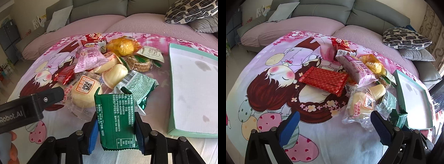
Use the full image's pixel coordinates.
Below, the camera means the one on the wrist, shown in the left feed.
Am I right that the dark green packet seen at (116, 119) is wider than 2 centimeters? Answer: Yes.
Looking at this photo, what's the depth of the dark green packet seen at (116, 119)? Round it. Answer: About 10 centimeters.
